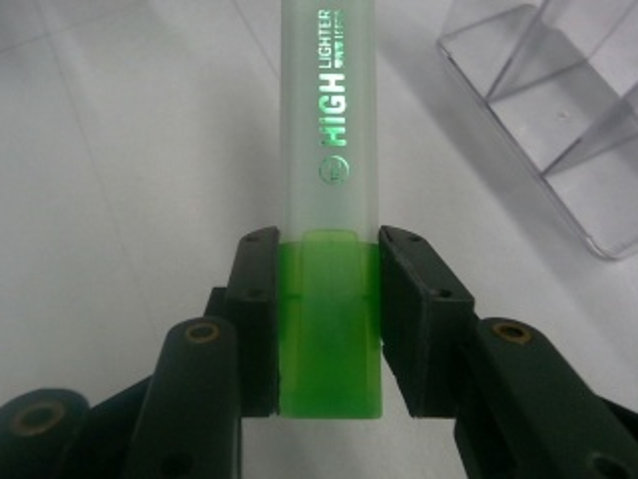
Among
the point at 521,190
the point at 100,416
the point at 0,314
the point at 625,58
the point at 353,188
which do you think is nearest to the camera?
the point at 100,416

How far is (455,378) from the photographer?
7.4cm

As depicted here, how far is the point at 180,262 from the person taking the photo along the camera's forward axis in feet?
0.546

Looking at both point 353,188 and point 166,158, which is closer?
point 353,188

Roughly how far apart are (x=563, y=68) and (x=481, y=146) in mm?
61

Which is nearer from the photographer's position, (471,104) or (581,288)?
(581,288)

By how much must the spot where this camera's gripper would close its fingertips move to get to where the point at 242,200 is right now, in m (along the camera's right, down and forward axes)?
(-0.033, -0.025, 0.065)

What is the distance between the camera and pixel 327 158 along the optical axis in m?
0.089

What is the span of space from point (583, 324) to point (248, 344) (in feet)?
0.466

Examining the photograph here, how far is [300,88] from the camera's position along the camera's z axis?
92mm

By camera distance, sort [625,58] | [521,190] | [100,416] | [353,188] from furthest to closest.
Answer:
1. [625,58]
2. [521,190]
3. [353,188]
4. [100,416]

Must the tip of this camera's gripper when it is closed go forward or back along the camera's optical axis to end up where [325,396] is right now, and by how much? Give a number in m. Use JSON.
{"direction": "back", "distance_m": 0.028}

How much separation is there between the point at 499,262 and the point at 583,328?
0.120ft

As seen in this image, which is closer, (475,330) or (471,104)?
(475,330)

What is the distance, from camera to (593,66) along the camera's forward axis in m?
0.211

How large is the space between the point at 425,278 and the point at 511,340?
16mm

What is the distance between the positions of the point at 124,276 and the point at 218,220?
0.042 metres

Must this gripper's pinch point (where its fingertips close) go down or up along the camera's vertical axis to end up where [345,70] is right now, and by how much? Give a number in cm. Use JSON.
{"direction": "up", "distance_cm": 4.5}

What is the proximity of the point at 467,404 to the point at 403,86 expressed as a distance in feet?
0.541

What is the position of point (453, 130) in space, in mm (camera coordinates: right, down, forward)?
(59, -48, 195)

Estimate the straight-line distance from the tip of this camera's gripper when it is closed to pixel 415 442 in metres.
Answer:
0.075

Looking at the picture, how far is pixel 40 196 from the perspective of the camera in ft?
0.568

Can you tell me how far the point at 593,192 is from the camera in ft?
0.607

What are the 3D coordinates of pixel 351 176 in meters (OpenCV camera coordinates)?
(0.006, -0.013, 0.088)

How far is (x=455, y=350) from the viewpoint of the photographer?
7.4cm

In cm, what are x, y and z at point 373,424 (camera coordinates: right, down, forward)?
(1.8, 6.3, 14.8)

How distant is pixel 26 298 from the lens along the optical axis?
0.519ft
